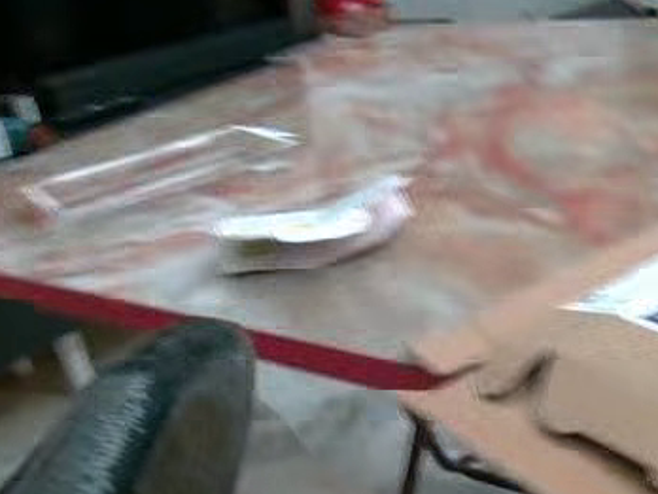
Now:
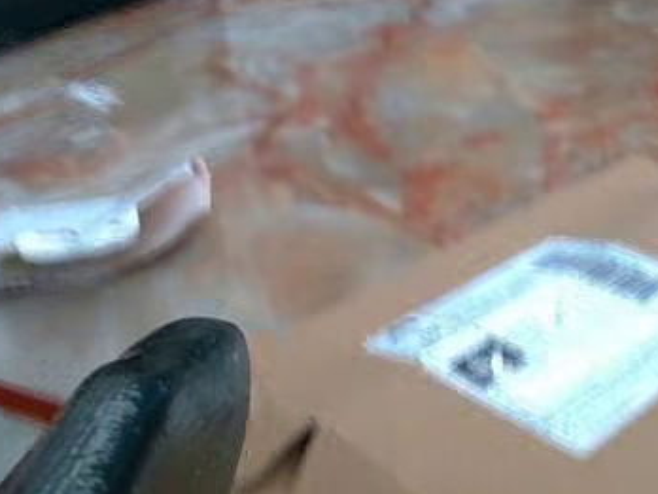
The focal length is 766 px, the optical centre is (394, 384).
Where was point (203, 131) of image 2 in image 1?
[368, 164]
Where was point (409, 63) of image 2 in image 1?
[534, 114]
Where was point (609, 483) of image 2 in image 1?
out of view
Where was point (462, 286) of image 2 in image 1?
[636, 269]
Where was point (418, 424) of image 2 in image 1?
[629, 354]
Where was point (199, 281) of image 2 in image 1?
[408, 268]
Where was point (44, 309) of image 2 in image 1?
[285, 286]
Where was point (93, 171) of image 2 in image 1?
[284, 192]
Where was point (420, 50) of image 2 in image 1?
[540, 104]
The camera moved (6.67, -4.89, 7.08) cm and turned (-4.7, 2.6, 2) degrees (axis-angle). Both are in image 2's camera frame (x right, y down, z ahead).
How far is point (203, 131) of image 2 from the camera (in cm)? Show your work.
Same point in image 1: (368, 164)
Lens distortion: small
Corrected for the turn = (368, 164) rotated by (4.7, -2.6, -2) degrees = (323, 95)
Parallax in x = 323 − 203 = 120 px
Pixels from centre = 323 − 394 = -71 px
Depth = (focal length × move right − pixels from centre × move ahead) / parallax = (766 × 6.67 − (-71) × 7.08) / 120 = (5109.22 − (-502.68)) / 120 = 5611.9 / 120 = 46.8 cm
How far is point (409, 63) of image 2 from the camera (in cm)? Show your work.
Same point in image 1: (534, 114)
Lens distortion: small
Corrected for the turn = (534, 114) rotated by (4.7, -2.6, -2) degrees = (492, 39)
Parallax in x = 492 − 409 = 83 px
Pixels from centre = 492 − 394 = 98 px
Depth = (focal length × move right − pixels from centre × move ahead) / parallax = (766 × 6.67 − 98 × 7.08) / 83 = (5109.22 − 693.84) / 83 = 4415.38 / 83 = 53.2 cm
